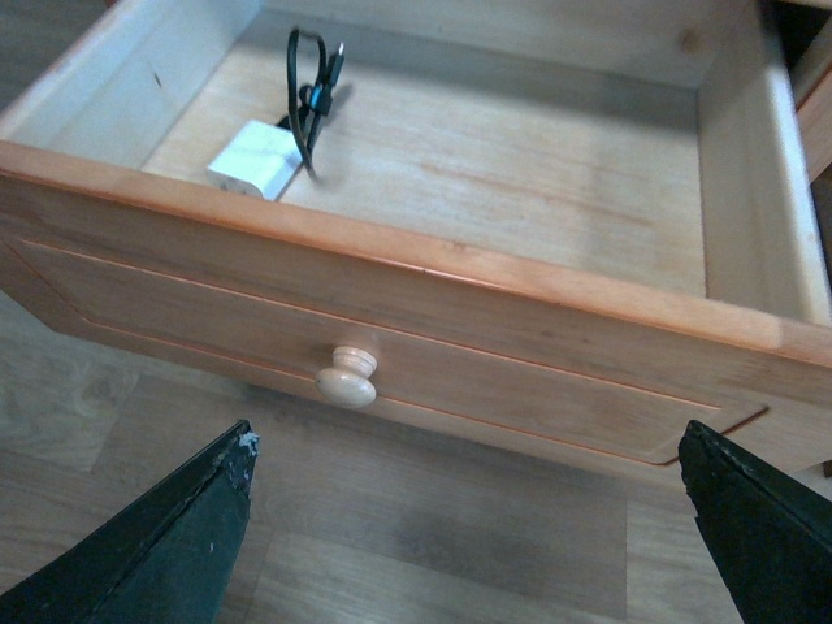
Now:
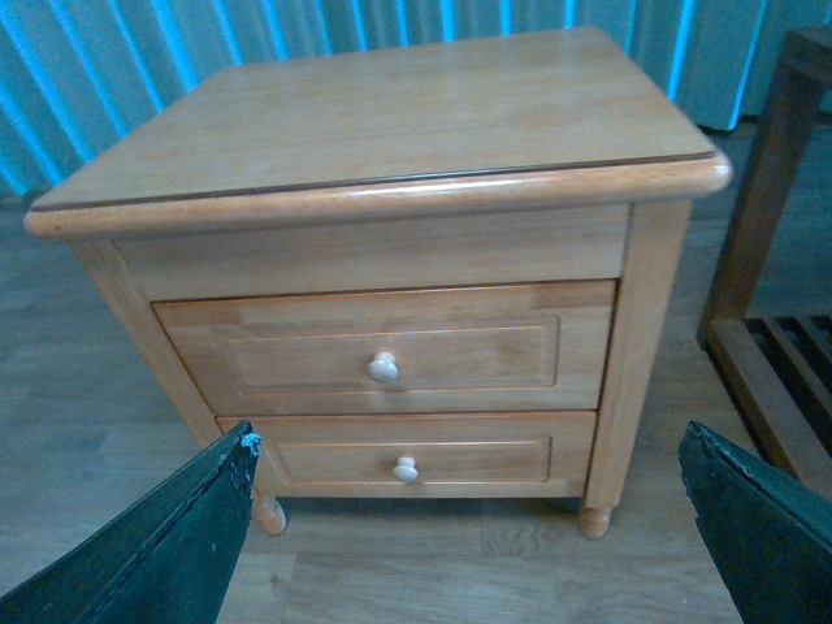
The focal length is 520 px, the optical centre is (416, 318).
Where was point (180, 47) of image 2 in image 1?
out of view
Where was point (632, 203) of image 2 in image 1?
out of view
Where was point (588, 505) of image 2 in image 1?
hidden
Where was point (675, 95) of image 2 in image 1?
out of view
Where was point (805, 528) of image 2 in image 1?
on the gripper
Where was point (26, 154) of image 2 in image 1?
out of view
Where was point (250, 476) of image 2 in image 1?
on the gripper
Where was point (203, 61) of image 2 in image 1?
out of view
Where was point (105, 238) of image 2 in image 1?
out of view
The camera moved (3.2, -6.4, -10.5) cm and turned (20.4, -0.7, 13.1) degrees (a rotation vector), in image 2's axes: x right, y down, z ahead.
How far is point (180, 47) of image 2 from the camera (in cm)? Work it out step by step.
In image 1: out of view, so can't triangulate
Depth ~ 141.9 cm
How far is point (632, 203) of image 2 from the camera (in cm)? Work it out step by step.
In image 1: out of view, so can't triangulate
Depth ~ 32.9 cm
